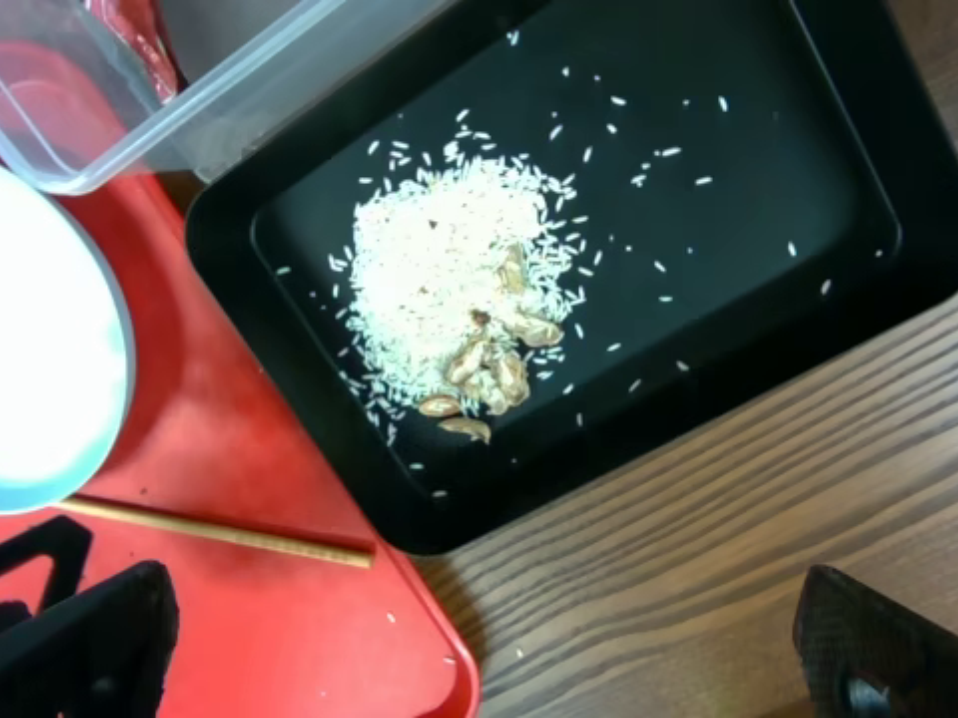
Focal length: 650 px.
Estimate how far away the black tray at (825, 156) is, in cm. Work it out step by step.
Actual size: about 27.3 cm
Edge pixels: (268, 372), (903, 49)
Size in pixels = sqrt((903 - 268)^2 + (372 - 49)^2) = 712 px
Depth = focal length * actual size / size in pixels = 650 * 27.3 / 712 = 24.9 cm
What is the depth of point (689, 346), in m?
0.291
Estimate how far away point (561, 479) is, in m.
0.297
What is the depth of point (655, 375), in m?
0.296
